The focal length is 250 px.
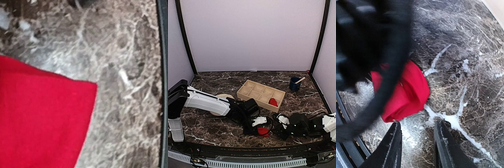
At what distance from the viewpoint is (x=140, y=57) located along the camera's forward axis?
13.4 cm

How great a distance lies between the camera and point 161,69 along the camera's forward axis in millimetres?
140

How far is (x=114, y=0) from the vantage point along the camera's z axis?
131 mm

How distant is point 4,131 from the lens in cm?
7.6

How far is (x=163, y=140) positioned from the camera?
0.450 feet

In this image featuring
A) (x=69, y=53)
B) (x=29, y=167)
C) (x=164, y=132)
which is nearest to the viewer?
(x=29, y=167)

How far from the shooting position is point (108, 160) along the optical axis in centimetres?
12.1

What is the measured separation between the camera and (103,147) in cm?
12.0

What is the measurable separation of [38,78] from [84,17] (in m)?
0.05

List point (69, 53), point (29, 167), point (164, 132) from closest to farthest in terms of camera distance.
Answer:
point (29, 167) → point (69, 53) → point (164, 132)

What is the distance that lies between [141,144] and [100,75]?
1.72 inches

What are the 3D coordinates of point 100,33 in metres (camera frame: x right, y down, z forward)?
(0.009, -0.025, 0.125)

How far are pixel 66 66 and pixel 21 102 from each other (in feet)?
0.14

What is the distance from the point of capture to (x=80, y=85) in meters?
0.08

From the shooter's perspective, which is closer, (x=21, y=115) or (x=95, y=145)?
(x=21, y=115)

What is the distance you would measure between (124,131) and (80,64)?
0.04 m

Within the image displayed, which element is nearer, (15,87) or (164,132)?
(15,87)

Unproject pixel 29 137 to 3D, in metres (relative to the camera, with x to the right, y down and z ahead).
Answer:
(-0.017, 0.017, 0.077)

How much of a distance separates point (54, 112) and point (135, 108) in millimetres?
62

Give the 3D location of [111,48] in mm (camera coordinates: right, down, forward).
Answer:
(15, -18, 127)

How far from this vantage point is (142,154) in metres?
0.13
